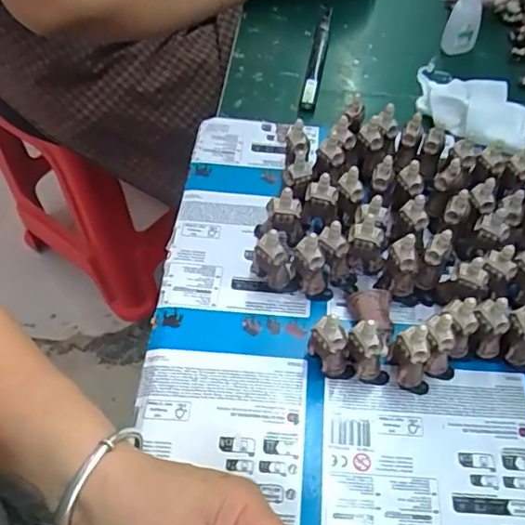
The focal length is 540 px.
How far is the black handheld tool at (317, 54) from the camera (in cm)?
55.6
